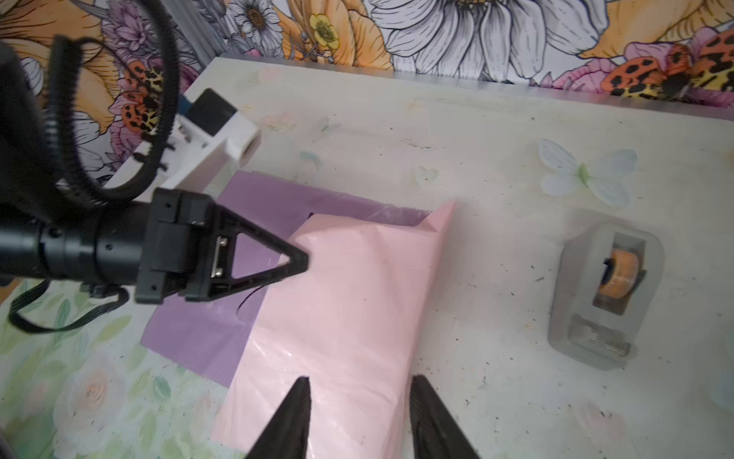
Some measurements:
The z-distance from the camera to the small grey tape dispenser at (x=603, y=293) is 22.7 cm.
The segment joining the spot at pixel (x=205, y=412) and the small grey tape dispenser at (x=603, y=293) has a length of 42.6 cm.
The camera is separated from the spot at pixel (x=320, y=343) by 21.4 cm.
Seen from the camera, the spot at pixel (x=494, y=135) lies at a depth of 36.4 cm.
